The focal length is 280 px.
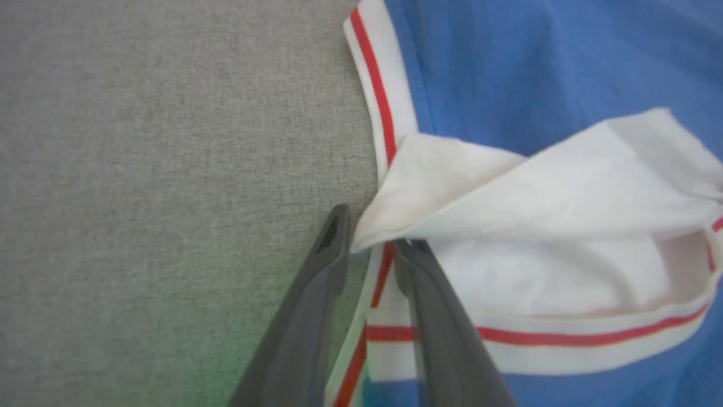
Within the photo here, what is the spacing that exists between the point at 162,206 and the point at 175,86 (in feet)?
0.161

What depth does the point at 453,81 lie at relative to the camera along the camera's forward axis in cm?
11.3

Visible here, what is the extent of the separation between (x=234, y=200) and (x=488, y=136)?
10.2 cm

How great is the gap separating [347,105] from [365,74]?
16mm

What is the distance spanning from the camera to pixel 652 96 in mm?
128

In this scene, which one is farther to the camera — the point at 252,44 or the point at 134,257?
the point at 252,44

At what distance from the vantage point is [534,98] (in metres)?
0.106

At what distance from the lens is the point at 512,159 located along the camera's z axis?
4.11 inches

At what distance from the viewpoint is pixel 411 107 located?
0.112m

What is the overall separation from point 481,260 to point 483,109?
61 millimetres

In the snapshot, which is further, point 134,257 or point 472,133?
point 472,133

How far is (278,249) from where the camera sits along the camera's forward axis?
9.4 centimetres

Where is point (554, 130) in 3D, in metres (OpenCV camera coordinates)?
(0.075, -0.024, 0.105)

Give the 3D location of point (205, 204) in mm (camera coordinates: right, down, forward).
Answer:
(-55, 4, 96)

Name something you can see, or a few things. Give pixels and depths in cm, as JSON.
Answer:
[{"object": "white sleeve", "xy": [536, 226], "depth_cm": 9.4}]

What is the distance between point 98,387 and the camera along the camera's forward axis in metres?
0.082

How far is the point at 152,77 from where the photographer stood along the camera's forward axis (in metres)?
0.108
